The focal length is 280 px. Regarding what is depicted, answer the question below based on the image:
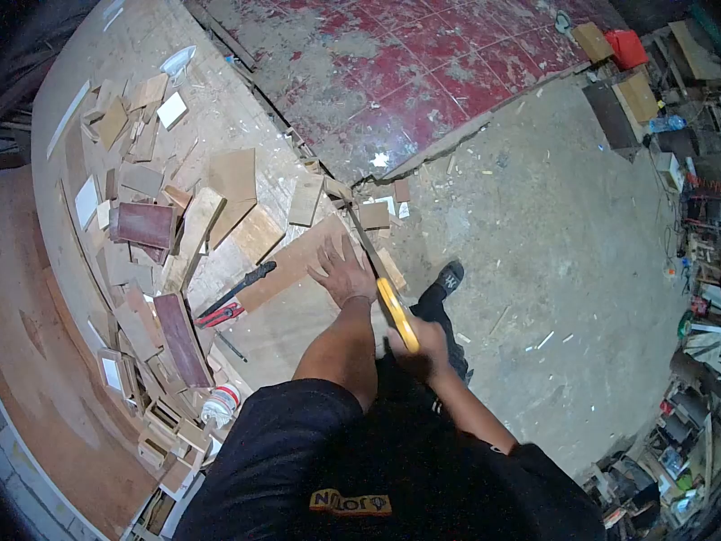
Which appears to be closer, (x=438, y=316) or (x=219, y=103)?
(x=219, y=103)

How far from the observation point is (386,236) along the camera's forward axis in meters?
1.309

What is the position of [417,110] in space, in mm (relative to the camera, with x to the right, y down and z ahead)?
(244, -712, 1067)

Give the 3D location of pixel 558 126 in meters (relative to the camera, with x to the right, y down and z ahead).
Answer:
(1.105, -0.835, 1.112)

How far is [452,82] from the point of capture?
102.0cm

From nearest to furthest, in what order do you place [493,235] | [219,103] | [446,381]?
[446,381], [219,103], [493,235]

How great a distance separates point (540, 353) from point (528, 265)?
2.012 feet

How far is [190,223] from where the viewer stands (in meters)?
0.564

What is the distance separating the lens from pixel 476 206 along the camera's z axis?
4.148 feet

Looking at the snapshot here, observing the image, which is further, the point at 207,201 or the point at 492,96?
the point at 492,96

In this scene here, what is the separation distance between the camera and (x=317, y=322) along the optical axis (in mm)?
613

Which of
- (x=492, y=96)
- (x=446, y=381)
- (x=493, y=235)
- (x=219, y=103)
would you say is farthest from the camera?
(x=493, y=235)

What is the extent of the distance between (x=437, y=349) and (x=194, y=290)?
1.990ft

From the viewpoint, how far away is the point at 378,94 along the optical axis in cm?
106.3

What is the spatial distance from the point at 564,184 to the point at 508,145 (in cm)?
44.3

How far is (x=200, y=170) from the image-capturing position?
0.573 meters

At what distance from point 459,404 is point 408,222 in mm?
1010

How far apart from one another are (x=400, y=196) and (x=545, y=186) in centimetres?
84.3

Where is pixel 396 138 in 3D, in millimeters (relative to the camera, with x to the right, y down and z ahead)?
(149, -576, 1103)

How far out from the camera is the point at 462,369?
0.714 metres

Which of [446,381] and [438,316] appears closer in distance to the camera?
[446,381]

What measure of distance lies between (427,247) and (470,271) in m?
0.258

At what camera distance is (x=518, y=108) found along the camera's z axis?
1.106m
